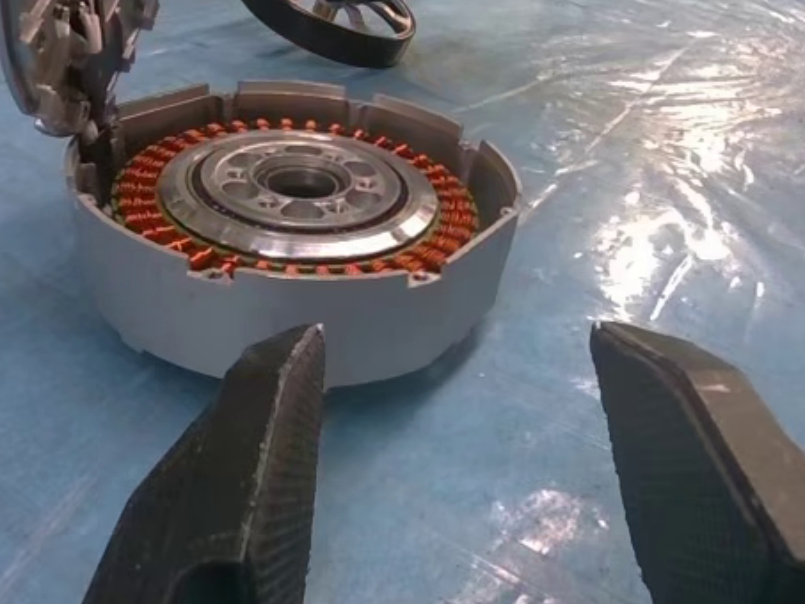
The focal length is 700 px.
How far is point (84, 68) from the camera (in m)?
0.138
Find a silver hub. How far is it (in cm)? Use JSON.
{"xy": [269, 194], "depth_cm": 14.7}
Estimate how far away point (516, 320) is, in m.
0.169
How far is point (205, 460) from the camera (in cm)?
7.0
